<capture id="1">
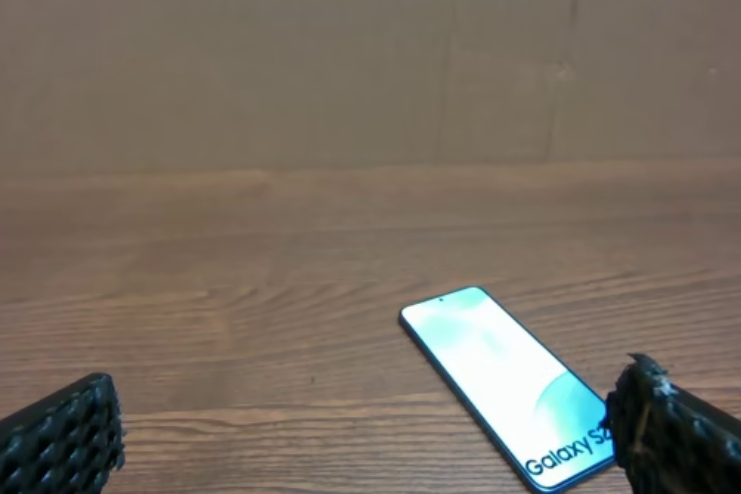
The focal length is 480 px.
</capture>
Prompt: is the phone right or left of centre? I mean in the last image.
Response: right

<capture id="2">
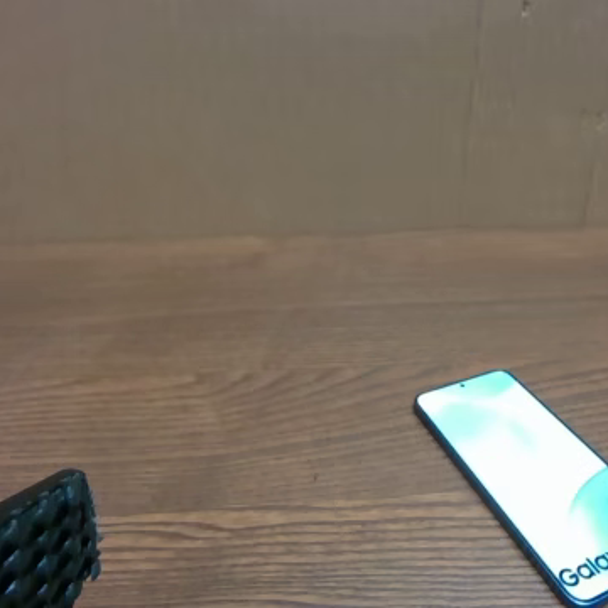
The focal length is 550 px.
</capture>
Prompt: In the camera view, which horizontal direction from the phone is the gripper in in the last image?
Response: left

